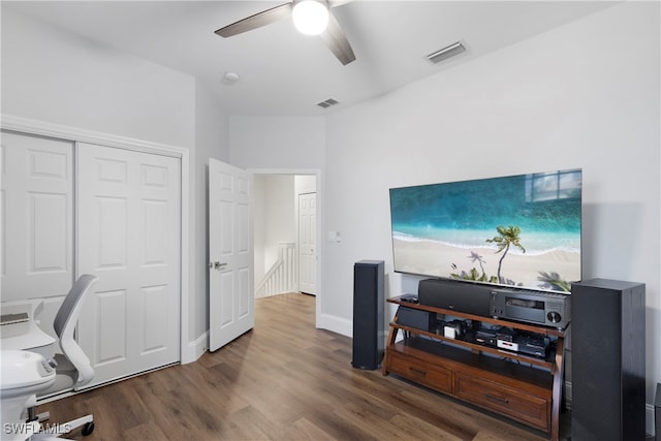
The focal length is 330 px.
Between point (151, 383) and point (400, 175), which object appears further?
point (400, 175)

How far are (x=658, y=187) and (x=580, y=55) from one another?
1.04m

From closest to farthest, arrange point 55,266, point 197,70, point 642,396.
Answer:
point 642,396 → point 55,266 → point 197,70

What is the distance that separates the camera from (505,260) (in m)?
2.30

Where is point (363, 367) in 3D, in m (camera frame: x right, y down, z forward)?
(0.30, 1.35, 2.99)

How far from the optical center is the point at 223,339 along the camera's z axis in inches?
136

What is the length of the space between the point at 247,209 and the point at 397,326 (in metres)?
2.21

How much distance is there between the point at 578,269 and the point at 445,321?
3.48ft

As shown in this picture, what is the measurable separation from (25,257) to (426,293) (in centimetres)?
297

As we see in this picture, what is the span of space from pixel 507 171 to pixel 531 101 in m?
0.55

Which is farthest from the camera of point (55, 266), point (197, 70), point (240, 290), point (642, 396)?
point (240, 290)

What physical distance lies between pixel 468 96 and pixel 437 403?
2520 millimetres

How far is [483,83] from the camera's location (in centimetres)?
277

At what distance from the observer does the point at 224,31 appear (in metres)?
1.99

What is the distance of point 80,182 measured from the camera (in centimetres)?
253

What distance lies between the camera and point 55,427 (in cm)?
200

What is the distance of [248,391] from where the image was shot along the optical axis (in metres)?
2.56

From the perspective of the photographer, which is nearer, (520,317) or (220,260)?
(520,317)

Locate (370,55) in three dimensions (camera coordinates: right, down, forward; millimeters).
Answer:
(334, -1390, 2738)

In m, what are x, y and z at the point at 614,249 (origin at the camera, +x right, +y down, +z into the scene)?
(1.88, 0.19, 2.15)

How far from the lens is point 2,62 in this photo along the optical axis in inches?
86.2

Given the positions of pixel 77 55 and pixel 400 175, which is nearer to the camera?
pixel 77 55

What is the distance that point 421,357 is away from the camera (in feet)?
8.49
